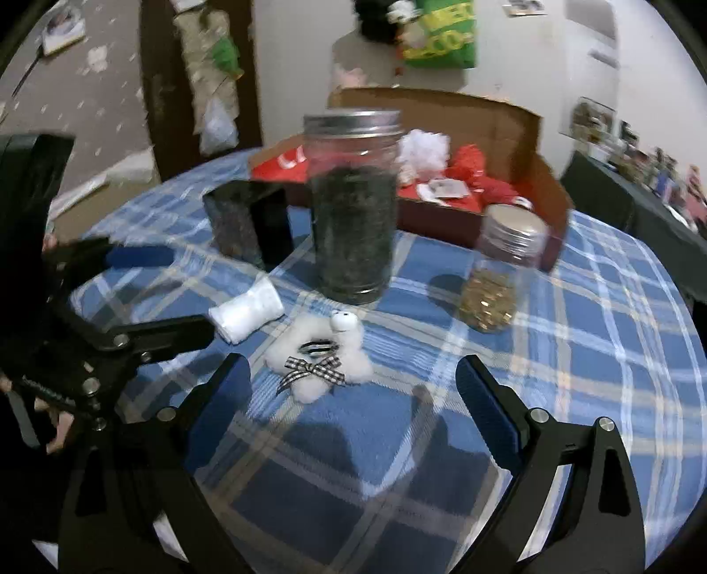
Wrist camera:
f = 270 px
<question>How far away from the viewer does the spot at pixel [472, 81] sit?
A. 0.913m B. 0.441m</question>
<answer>A. 0.913m</answer>
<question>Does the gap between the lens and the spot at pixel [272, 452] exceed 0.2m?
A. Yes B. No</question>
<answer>B. No</answer>
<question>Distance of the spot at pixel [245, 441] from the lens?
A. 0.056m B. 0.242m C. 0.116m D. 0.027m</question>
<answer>C. 0.116m</answer>
